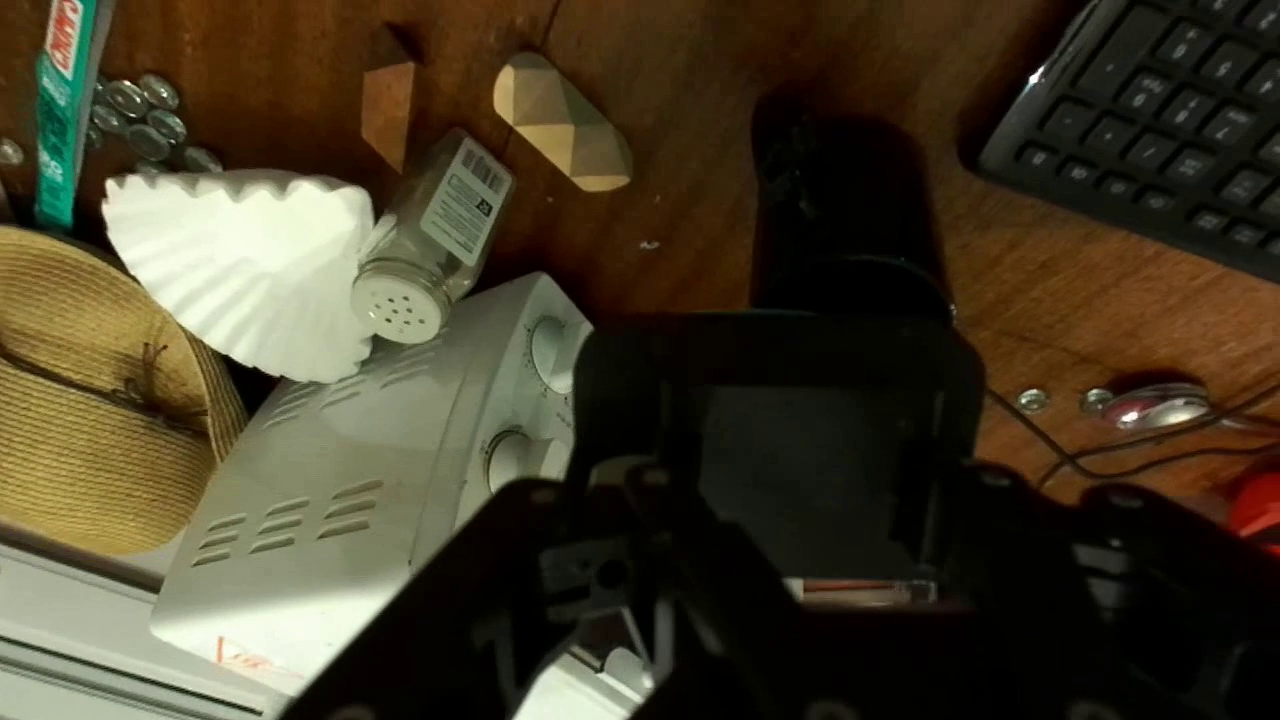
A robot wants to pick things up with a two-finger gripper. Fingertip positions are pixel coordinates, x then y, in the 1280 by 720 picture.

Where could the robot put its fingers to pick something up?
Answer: [[489, 49], [645, 173]]

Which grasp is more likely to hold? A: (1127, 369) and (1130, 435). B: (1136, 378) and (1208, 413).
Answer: A

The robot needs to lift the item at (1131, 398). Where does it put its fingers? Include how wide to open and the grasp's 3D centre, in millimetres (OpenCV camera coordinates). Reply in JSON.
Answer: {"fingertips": [[1105, 437], [1217, 361]], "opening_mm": 79, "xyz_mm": [300, 23, 431]}

